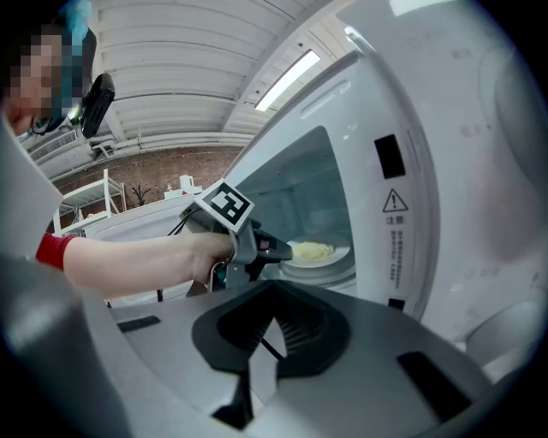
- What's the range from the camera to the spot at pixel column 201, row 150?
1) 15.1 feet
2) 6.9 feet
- 2
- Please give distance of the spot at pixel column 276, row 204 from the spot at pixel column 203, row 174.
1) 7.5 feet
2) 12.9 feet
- 1
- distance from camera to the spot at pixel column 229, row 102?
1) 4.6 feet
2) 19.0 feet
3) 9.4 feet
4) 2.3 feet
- 1
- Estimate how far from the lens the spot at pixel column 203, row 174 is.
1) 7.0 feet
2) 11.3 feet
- 1
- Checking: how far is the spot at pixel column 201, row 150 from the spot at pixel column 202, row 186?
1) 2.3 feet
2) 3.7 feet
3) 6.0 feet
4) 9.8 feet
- 1
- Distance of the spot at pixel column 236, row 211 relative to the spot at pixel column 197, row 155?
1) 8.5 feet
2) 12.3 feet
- 1
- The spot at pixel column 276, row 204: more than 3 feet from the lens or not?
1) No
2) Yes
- 1
